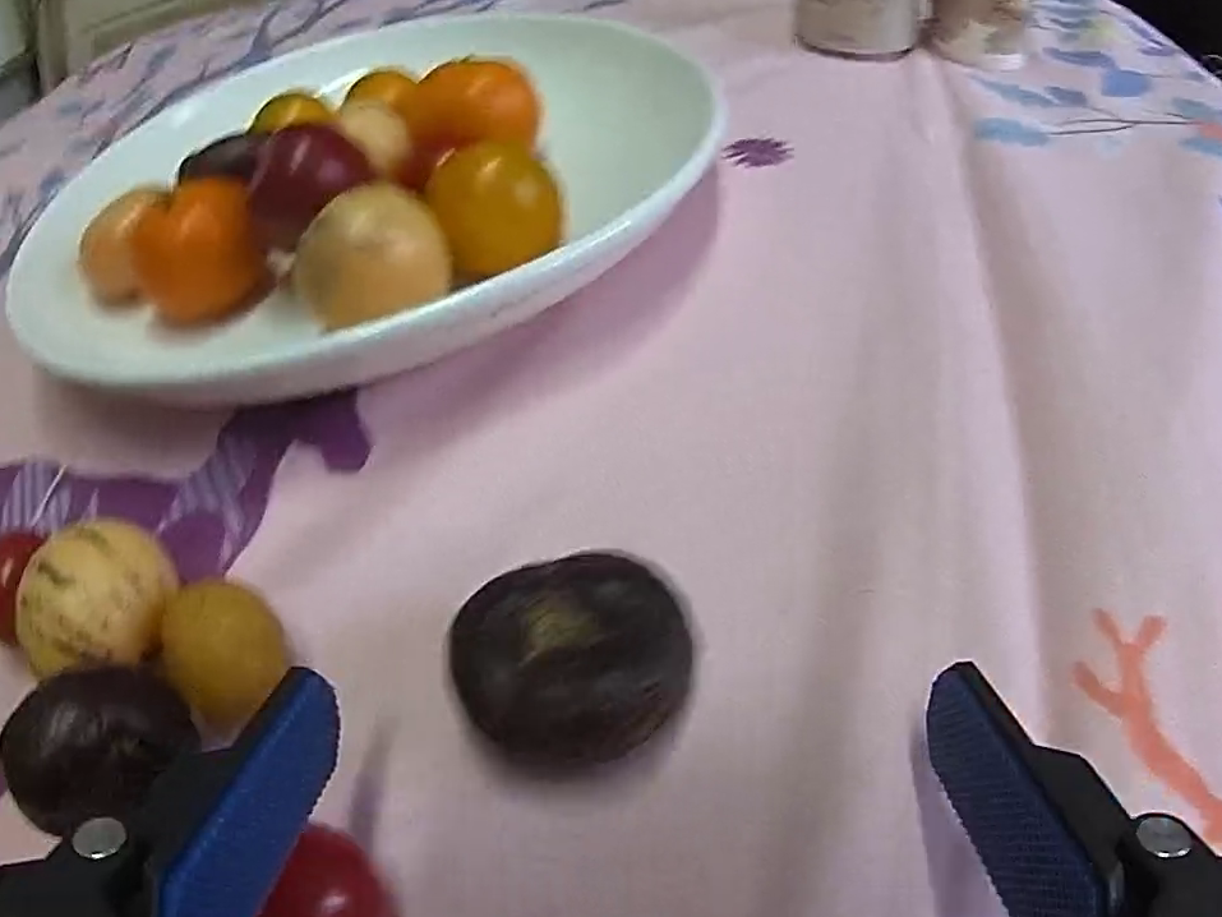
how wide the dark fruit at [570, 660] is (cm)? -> about 4.0cm
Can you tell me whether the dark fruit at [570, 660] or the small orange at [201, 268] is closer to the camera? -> the dark fruit
